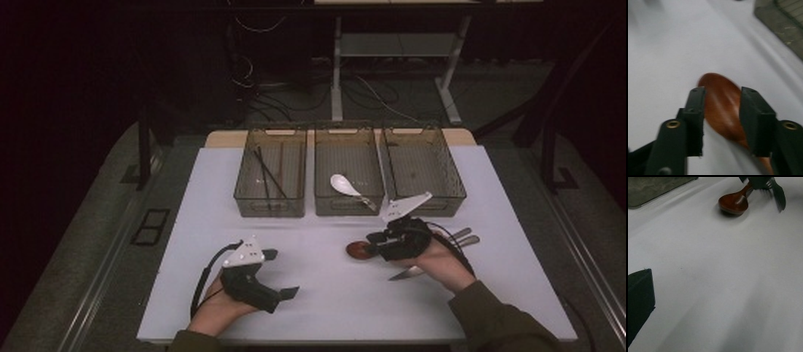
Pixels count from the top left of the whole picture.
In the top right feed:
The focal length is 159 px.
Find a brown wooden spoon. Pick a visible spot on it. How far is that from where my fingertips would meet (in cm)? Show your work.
Where the fingertips would meet: pixel (719, 96), depth ≈ 11.2 cm
Brown wooden spoon: pixel (723, 103), depth ≈ 11.3 cm
Forward = object depth − fingertip depth = 11.3 − 11.2 = 0.1 cm
Right of the fingertips ≈ 0.4 cm
Down from the fingertips ≈ 0.5 cm
Straight-line distance = √(forward² + right² + down²) = √(0.1² + 0.4² + 0.5²) = 0.6 cm
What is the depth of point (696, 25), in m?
0.204
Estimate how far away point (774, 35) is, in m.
0.180
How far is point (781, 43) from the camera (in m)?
0.174
